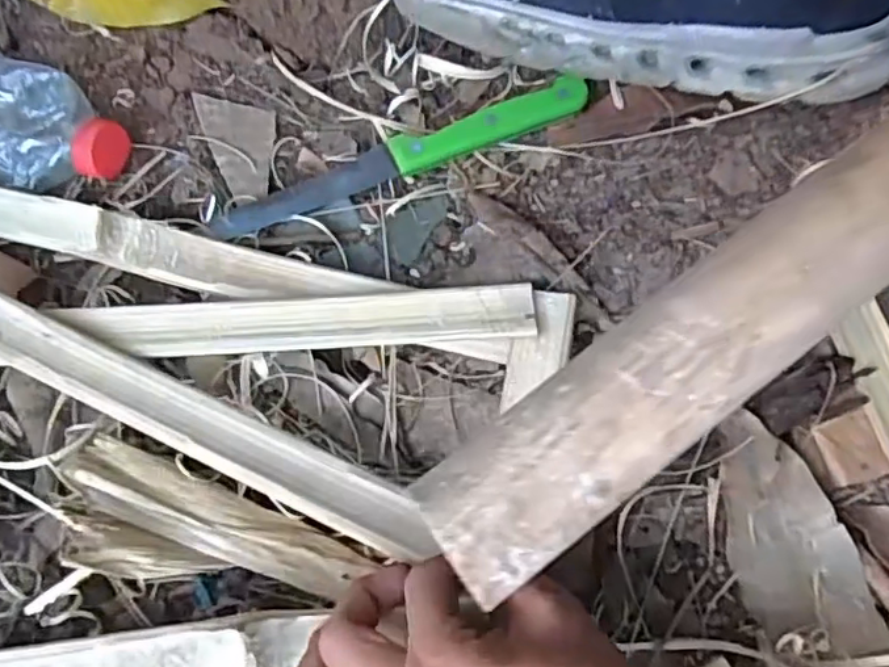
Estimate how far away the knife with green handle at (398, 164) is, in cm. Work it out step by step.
Edge pixels: (206, 231), (589, 88)
Real span ≈ 22.7 cm
Span in the image = √((589 - 206)² + (231 - 88)²) = 409 px
Focal length ≈ 760 px
Depth = focal length × real span / span in the image = 760 × 22.7 / 409 = 42.2 cm
